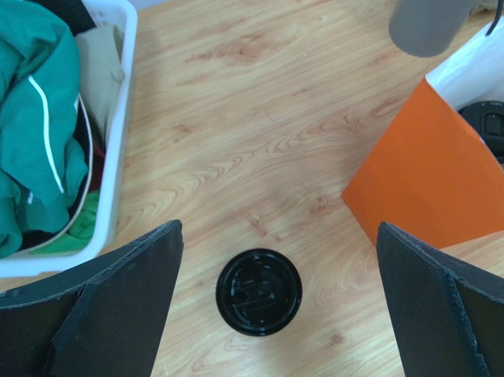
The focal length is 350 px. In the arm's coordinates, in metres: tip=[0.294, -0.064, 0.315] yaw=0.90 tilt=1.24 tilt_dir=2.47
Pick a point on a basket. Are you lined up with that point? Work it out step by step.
Basket: at (117, 114)
Going straight down, the gripper lands at: (279, 285)
Error right in the picture ≈ -0.185 m
Error up in the picture ≈ 0.180 m
Picture right, in the arm's axes = (cos(yaw), sin(yaw)) = (cos(0.90), sin(0.90)) = (0.622, 0.783)
Picture up, in the arm's axes = (-sin(yaw), cos(yaw)) = (-0.783, 0.622)
Move = error right * picture right + error up * picture up = -0.185 * (0.622, 0.783) + 0.180 * (-0.783, 0.622) = (-0.256, -0.033) m
Target = tip + move = (0.294, -0.064) + (-0.256, -0.033) = (0.038, -0.097) m
Length of the move = sqrt((-0.256)^2 + (-0.033)^2) = 0.258 m
Lined up (within 0.02 m)? 0.258 >= 0.02, so no
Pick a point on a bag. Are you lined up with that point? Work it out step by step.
Bag: at (439, 169)
Going straight down, the gripper lands at: (279, 285)
Error right in the picture ≈ 0.118 m
Error up in the picture ≈ 0.070 m
Picture right, in the arm's axes = (cos(yaw), sin(yaw)) = (cos(0.90), sin(0.90)) = (0.622, 0.783)
Picture up, in the arm's axes = (-sin(yaw), cos(yaw)) = (-0.783, 0.622)
Move = error right * picture right + error up * picture up = 0.118 * (0.622, 0.783) + 0.070 * (-0.783, 0.622) = (0.019, 0.136) m
Target = tip + move = (0.294, -0.064) + (0.019, 0.136) = (0.313, 0.072) m
Length of the move = sqrt(0.019^2 + 0.136^2) = 0.137 m
Lined up (within 0.02 m)? 0.137 >= 0.02, so no
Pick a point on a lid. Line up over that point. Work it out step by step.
Lid: at (498, 130)
Going straight down, the gripper lands at: (279, 285)
Error right in the picture ≈ 0.236 m
Error up in the picture ≈ 0.161 m
Picture right, in the arm's axes = (cos(yaw), sin(yaw)) = (cos(0.90), sin(0.90)) = (0.622, 0.783)
Picture up, in the arm's axes = (-sin(yaw), cos(yaw)) = (-0.783, 0.622)
Move = error right * picture right + error up * picture up = 0.236 * (0.622, 0.783) + 0.161 * (-0.783, 0.622) = (0.021, 0.285) m
Target = tip + move = (0.294, -0.064) + (0.021, 0.285) = (0.315, 0.221) m
Length of the move = sqrt(0.021^2 + 0.285^2) = 0.286 m
Lined up before moving (within 0.02 m)? 0.286 >= 0.02, so no
